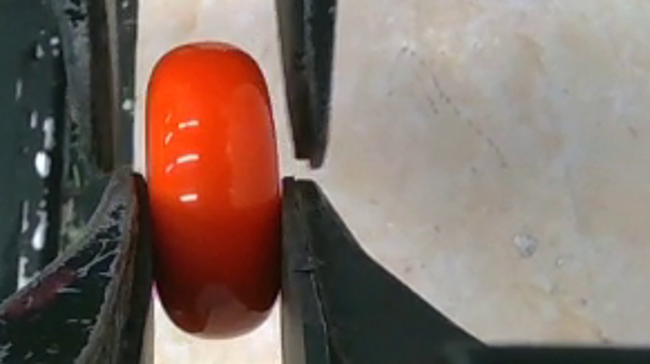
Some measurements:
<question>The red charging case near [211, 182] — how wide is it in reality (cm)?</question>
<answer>2.0 cm</answer>
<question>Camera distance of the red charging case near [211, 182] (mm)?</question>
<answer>125 mm</answer>
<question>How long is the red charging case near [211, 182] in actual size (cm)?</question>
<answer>4.5 cm</answer>
